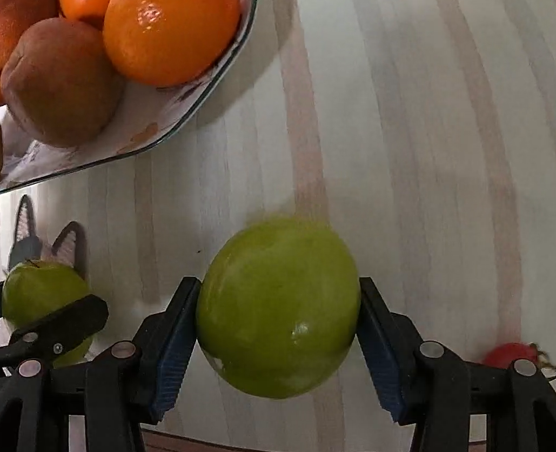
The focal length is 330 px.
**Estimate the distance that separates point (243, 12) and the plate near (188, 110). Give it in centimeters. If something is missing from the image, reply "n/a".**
I get 4.8 centimeters.

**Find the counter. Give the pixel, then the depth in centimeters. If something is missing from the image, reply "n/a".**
(440, 101), 12.5 centimeters

